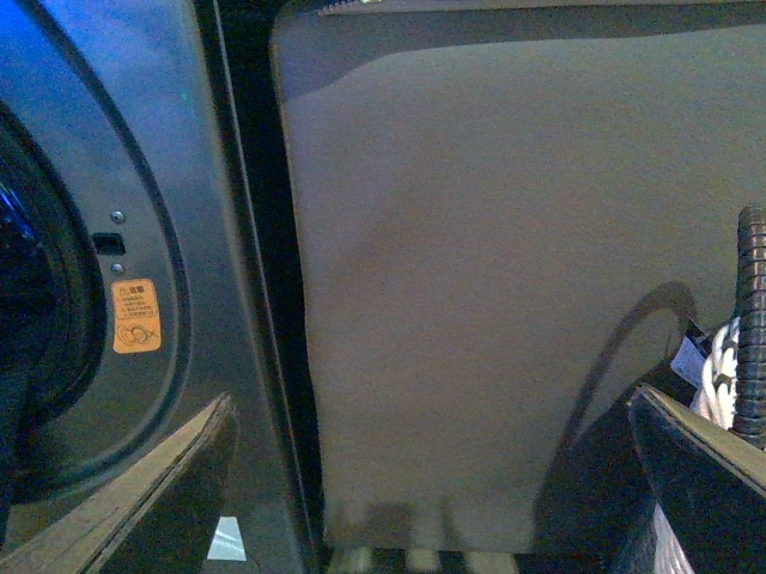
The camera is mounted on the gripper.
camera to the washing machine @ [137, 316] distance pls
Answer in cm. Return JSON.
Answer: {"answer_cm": 33.0}
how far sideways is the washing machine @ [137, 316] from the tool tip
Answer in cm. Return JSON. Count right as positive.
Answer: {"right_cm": -18.0}
